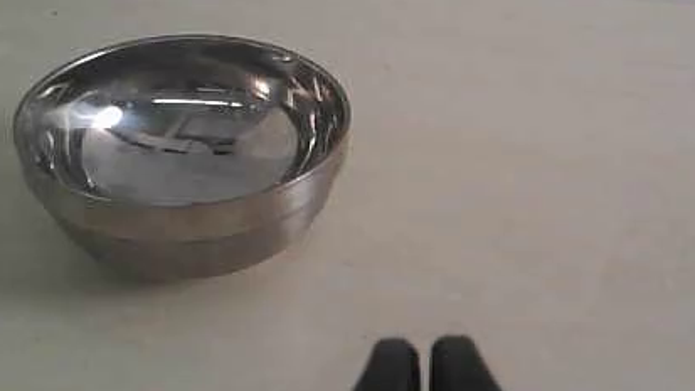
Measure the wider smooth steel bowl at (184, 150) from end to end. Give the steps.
Real span ≈ 12.6 cm
Edges: (20, 170), (347, 143)
Apparent span = √((347 − 20)² + (170 − 143)²) = 328 px
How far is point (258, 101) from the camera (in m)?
0.417
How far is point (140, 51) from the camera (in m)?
0.407
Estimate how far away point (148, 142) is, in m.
0.420
